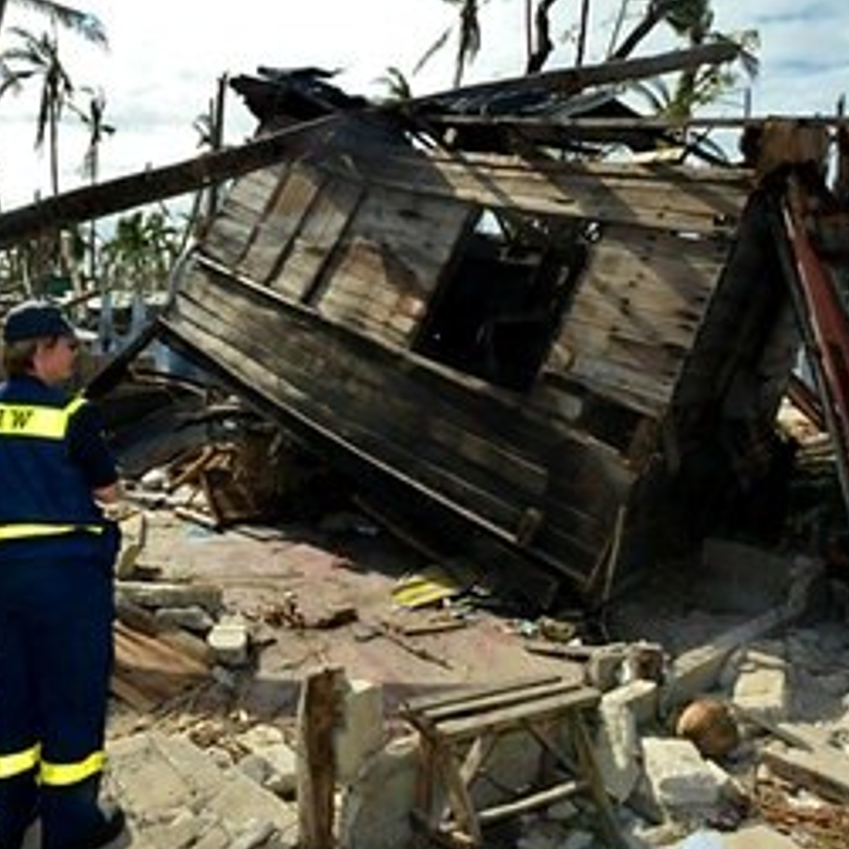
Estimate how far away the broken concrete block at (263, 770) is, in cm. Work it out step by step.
Edges: (236, 763), (296, 763)
Physical size ~ 26.1 cm
Apparent size = 296 - 236 = 60 px
Focal length ~ 940 px
Depth = focal length * physical size / apparent size = 940 * 26.1 / 60 = 408.9 cm
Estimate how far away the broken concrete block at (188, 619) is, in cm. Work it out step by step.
Edges: (154, 610), (210, 630)
Physical size ~ 34.4 cm
Apparent size = sqrt((210 - 154)**2 + (630 - 610)**2) = 59 px
Depth = focal length * physical size / apparent size = 940 * 34.4 / 59 = 548.1 cm
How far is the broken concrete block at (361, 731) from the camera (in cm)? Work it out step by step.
Edges: (365, 679), (350, 781)
Physical size ~ 36.2 cm
Apparent size = sqrt((365 - 350)**2 + (781 - 679)**2) = 103 px
Depth = focal length * physical size / apparent size = 940 * 36.2 / 103 = 330.4 cm
